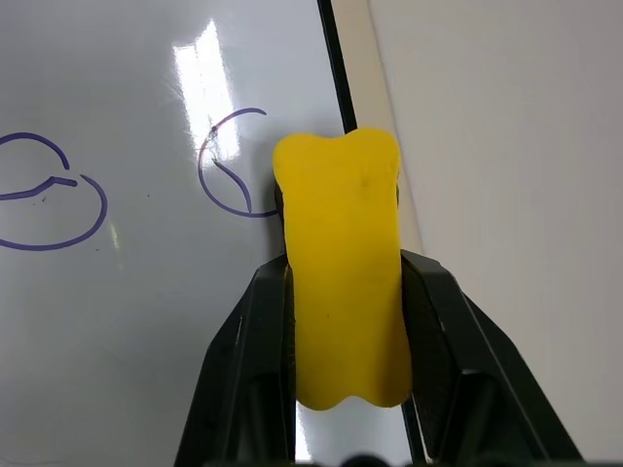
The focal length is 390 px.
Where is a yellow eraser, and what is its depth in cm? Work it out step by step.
Position in the image: (336, 182)
Edge pixels: (335, 138), (349, 395)
Span in the image = sqrt((349 - 335)**2 + (395 - 138)**2) = 257 px
Actual span ~ 6.1 cm
Depth = focal length * actual span / span in the image = 390 * 6.1 / 257 = 9.3 cm
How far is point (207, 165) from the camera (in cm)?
11.2
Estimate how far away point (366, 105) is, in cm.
12.7
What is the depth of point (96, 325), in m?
0.102
